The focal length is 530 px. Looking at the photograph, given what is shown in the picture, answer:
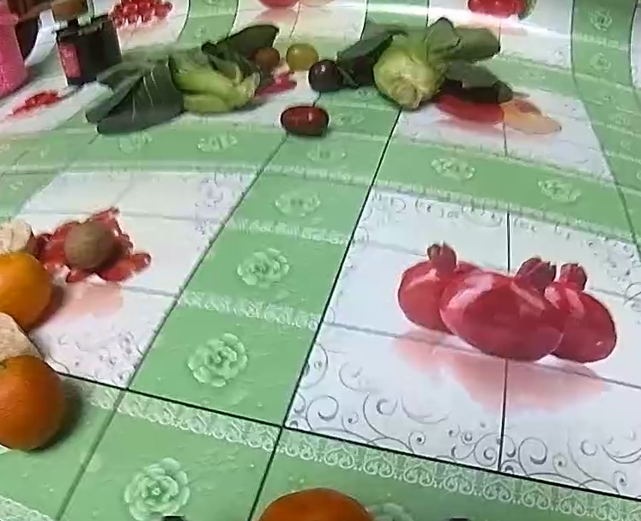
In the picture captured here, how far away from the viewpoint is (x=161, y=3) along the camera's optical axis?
532 mm

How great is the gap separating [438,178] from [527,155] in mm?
69

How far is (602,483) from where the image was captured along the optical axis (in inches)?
5.28

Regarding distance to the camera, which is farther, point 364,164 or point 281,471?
point 364,164

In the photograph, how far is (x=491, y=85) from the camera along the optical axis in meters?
0.333

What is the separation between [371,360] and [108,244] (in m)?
0.122

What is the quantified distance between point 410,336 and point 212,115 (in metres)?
0.226

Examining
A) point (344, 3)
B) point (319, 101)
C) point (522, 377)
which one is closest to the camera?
point (522, 377)

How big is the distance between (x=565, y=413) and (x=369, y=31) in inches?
12.81

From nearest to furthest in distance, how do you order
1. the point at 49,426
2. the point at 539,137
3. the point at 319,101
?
the point at 49,426
the point at 539,137
the point at 319,101

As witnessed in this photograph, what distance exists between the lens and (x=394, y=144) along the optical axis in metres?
0.295

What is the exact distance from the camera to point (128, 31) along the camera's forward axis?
1.789 feet

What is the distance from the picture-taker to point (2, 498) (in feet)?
0.442

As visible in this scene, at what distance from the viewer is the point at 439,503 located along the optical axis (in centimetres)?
13.3

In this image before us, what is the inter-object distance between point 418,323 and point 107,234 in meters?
0.134

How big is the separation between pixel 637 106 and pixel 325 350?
378 mm

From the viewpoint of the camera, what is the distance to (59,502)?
13.5cm

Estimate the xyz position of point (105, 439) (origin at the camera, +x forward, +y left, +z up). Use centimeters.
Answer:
(15.3, 7.0, -5.5)

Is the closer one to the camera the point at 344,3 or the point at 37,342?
the point at 37,342

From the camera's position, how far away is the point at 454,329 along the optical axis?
7.29 inches

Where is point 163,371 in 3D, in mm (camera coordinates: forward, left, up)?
(174, 54, -37)

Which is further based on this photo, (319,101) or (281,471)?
(319,101)

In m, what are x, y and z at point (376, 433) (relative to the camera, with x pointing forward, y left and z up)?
(0.152, -0.017, -0.052)
